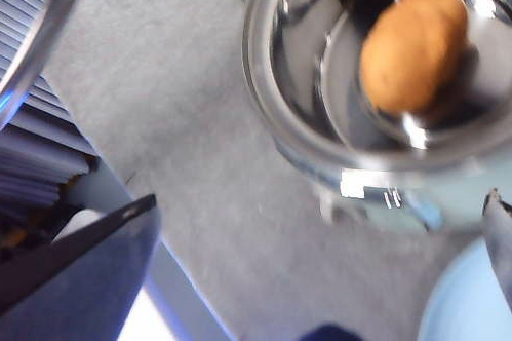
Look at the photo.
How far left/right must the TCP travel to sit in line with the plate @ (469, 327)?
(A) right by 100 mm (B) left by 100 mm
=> (A) right by 100 mm
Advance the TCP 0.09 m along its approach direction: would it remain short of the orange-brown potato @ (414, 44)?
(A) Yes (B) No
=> (A) Yes
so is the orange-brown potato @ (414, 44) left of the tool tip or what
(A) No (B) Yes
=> (A) No
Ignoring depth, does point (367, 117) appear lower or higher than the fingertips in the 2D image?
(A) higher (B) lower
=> (A) higher
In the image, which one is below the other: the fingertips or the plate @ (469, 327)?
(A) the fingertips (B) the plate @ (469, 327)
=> (B) the plate @ (469, 327)
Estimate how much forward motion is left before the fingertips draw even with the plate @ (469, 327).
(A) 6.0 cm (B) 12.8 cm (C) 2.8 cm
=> (B) 12.8 cm
